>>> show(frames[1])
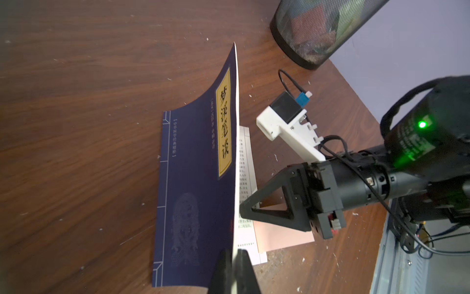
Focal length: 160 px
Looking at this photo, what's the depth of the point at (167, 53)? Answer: 250 mm.
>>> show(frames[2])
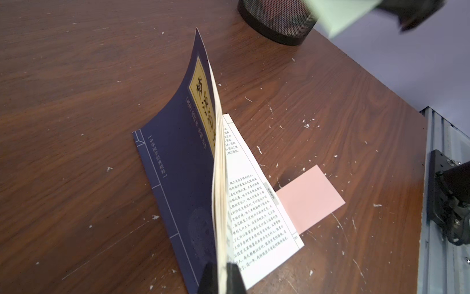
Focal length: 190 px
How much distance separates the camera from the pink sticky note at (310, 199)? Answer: 253 mm.
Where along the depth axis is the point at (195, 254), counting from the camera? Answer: 160 mm.
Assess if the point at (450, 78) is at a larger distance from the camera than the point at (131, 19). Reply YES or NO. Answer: YES.
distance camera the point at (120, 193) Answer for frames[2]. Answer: 174 mm.
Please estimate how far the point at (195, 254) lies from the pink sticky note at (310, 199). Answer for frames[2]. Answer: 160 mm.
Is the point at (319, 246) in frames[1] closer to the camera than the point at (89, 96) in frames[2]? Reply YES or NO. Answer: NO.
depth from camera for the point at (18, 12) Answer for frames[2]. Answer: 233 mm.
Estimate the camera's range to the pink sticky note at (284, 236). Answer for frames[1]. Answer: 227 mm.
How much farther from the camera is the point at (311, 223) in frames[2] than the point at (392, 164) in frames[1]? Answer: 72 mm.
